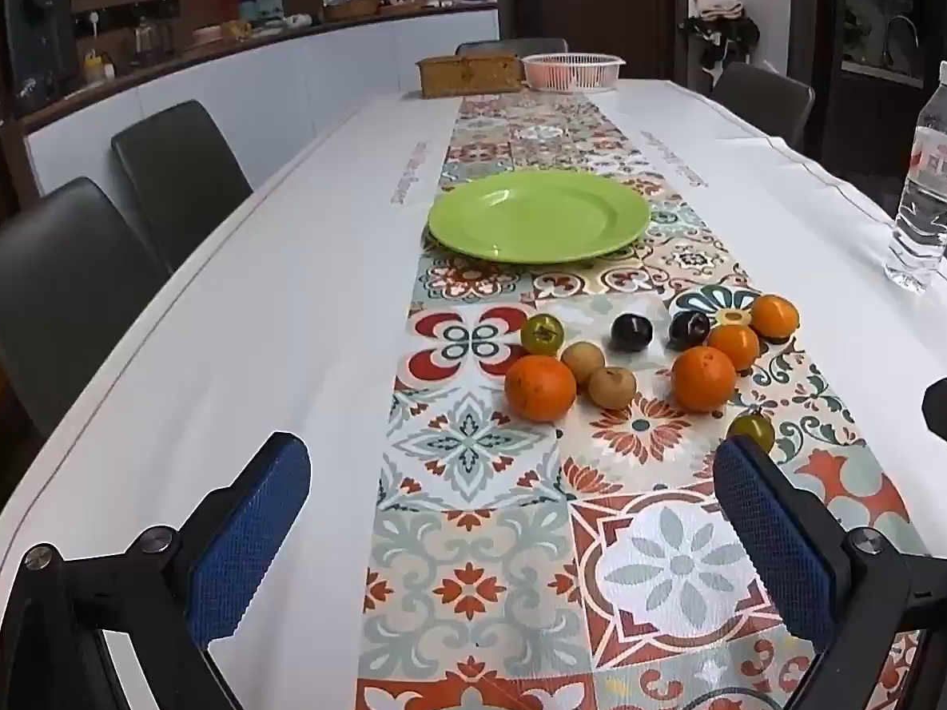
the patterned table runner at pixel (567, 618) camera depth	179 millimeters
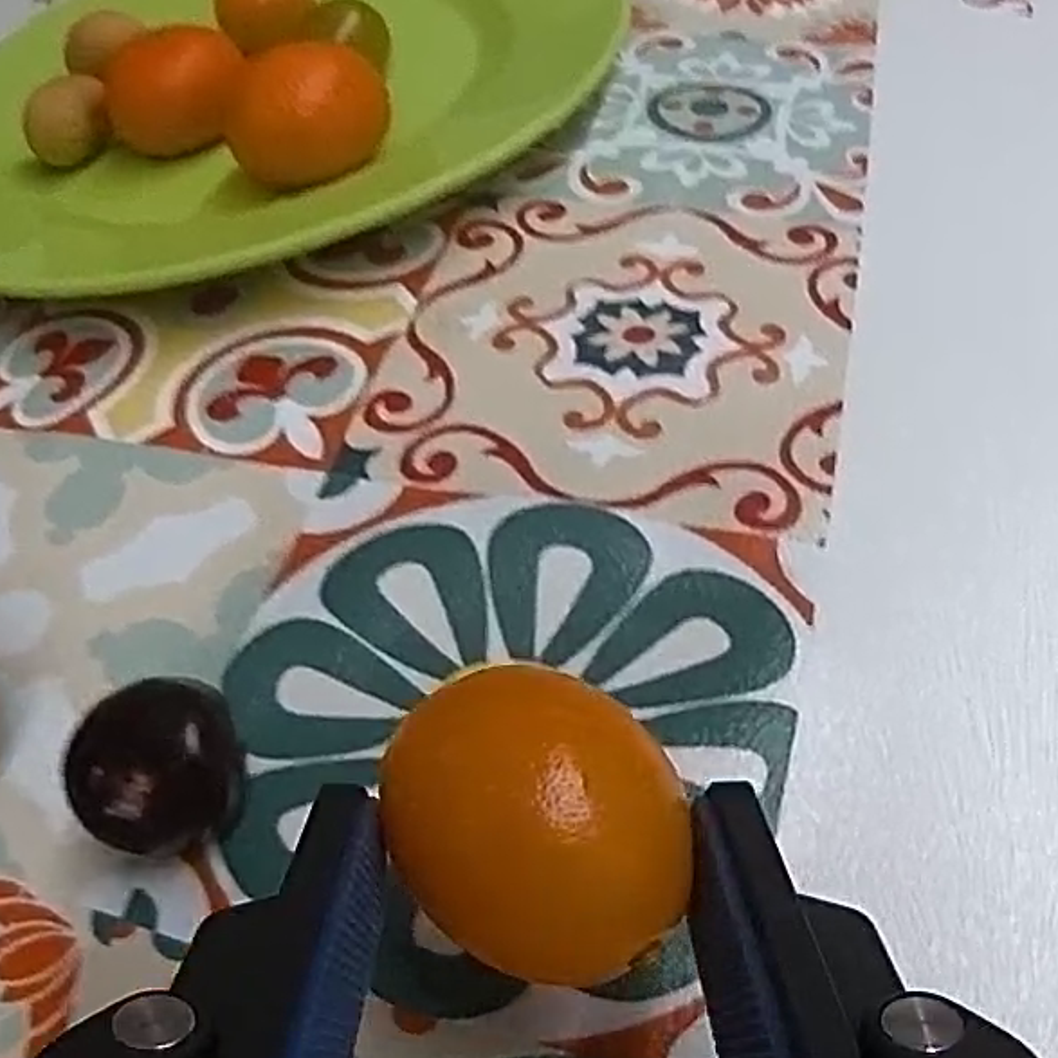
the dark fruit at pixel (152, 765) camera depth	148 millimeters
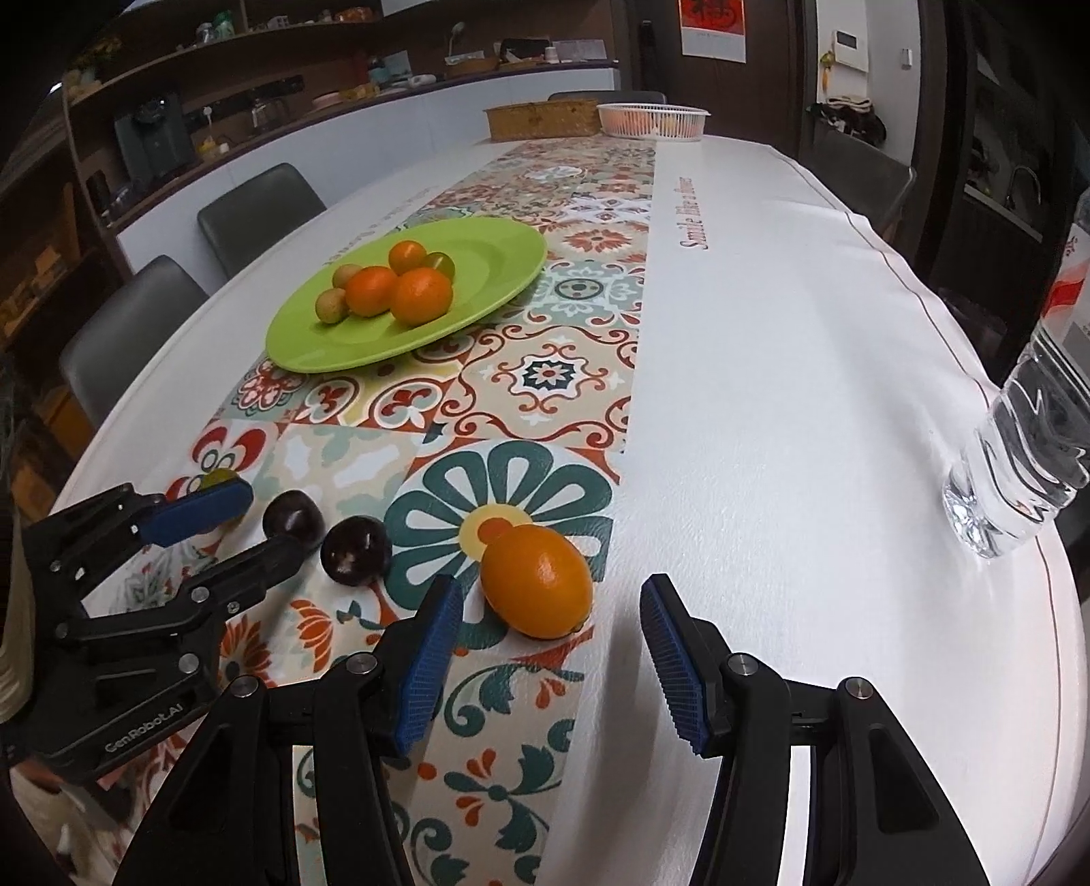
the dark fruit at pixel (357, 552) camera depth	135 millimeters
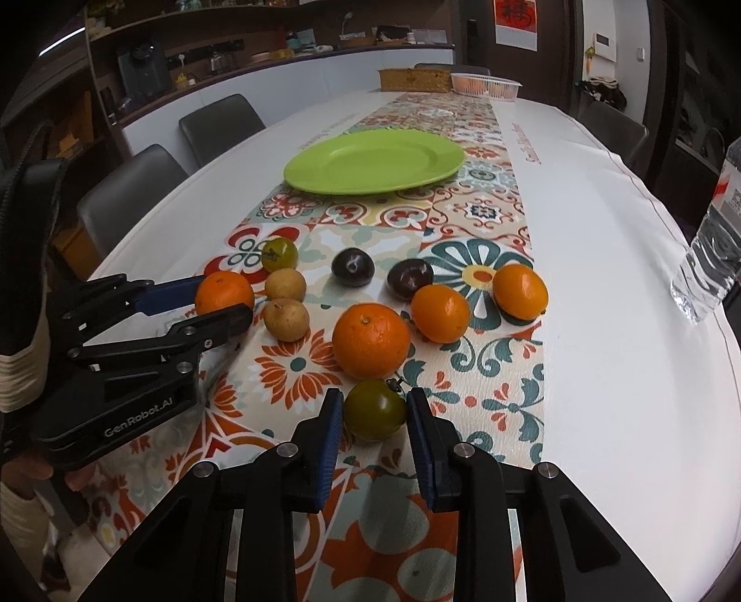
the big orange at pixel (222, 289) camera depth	152 millimeters
